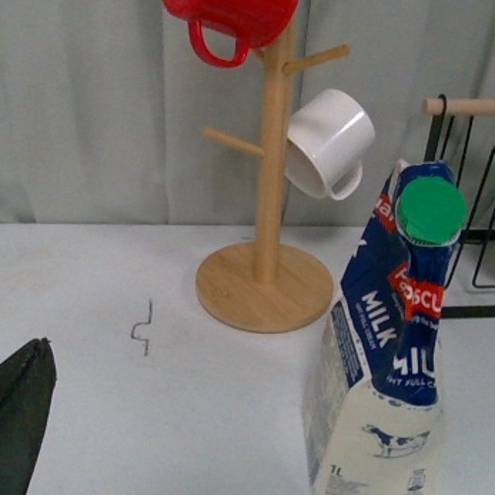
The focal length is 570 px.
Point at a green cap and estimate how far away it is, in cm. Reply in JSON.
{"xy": [431, 210], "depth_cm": 25.8}
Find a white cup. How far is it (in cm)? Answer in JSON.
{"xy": [330, 131], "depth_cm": 45.6}
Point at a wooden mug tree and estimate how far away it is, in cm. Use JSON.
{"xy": [263, 287], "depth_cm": 51.4}
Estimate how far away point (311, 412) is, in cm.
39.5
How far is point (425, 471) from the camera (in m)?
0.327
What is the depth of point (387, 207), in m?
0.307
